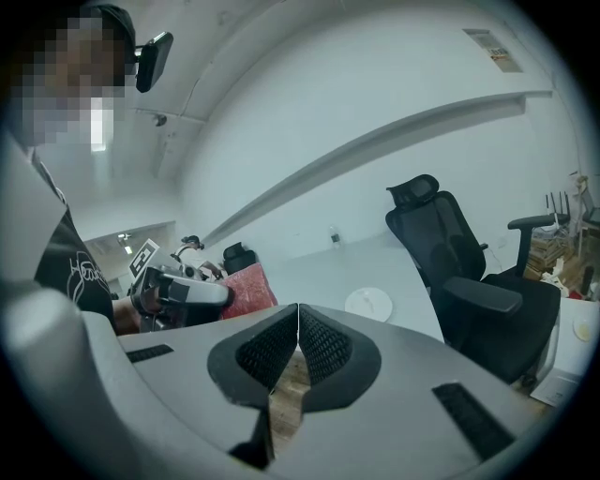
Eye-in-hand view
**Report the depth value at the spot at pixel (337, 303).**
43.3 cm

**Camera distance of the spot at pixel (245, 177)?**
135.0 cm

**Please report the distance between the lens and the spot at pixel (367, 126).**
75.9 cm

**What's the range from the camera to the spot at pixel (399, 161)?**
83.3 cm

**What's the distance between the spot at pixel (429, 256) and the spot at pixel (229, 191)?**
185.7 cm

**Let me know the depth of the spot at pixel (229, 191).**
151.5 cm

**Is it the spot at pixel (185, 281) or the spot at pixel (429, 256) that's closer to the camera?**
the spot at pixel (185, 281)

